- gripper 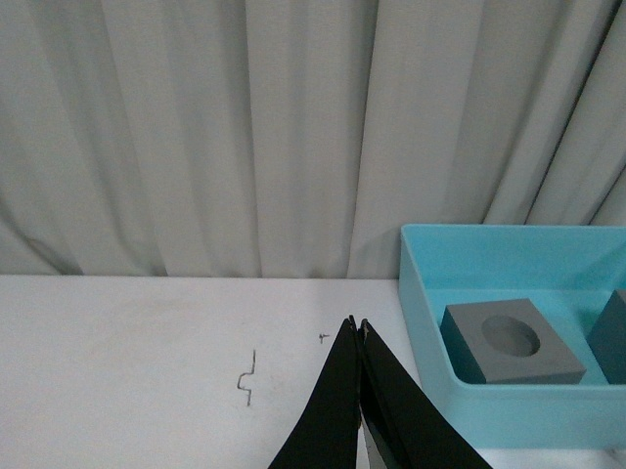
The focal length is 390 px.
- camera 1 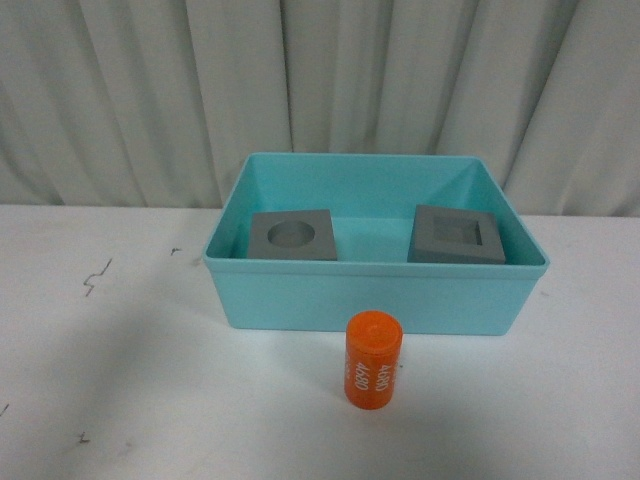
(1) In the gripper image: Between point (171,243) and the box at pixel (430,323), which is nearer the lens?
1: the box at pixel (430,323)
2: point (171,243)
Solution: 1: the box at pixel (430,323)
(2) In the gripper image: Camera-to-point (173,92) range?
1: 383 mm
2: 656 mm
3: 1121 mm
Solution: 1: 383 mm
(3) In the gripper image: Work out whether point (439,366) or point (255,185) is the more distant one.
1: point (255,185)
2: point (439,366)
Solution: 1: point (255,185)
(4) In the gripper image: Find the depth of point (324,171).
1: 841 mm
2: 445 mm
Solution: 2: 445 mm
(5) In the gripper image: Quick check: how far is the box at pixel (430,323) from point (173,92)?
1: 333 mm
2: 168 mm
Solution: 1: 333 mm
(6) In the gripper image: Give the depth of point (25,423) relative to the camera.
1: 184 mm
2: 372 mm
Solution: 2: 372 mm
